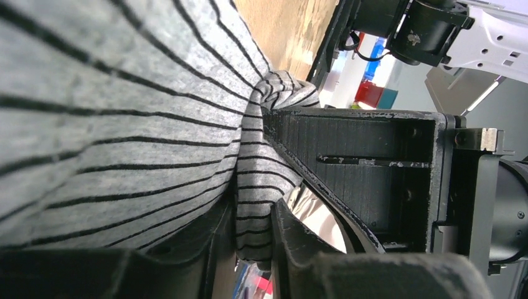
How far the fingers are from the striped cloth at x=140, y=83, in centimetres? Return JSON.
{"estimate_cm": 9.9}
